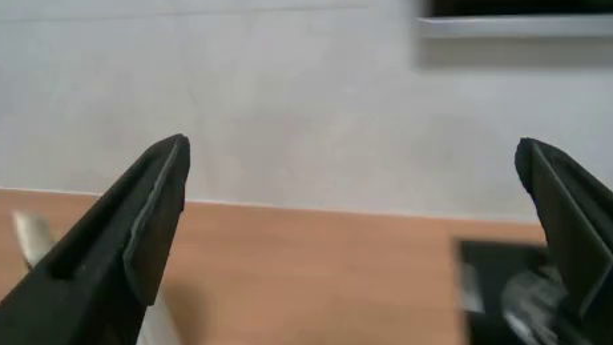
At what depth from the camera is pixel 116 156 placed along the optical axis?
98.5 cm

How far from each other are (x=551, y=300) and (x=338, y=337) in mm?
323

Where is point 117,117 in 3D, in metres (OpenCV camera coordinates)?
(-0.401, -0.116, 0.932)

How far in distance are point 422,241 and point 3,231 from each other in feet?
2.835

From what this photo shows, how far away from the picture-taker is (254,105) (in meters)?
0.849

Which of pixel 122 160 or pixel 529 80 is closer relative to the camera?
pixel 529 80

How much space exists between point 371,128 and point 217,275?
0.385m

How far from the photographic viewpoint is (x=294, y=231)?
86.6cm

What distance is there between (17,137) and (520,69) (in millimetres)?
1078

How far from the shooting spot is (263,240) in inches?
33.27

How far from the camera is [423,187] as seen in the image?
860 millimetres

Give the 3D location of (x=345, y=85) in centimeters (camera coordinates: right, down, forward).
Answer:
(7.0, -15.9, 78.9)

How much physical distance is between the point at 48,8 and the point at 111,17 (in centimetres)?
13.2

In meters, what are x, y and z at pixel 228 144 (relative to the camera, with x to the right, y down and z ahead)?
(-0.163, -0.058, 0.906)

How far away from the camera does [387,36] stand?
729mm

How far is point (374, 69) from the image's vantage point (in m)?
0.763

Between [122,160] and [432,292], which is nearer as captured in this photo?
[432,292]

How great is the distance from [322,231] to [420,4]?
0.452m

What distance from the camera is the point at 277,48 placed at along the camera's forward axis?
781 mm

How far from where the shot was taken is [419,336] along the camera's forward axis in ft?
2.022
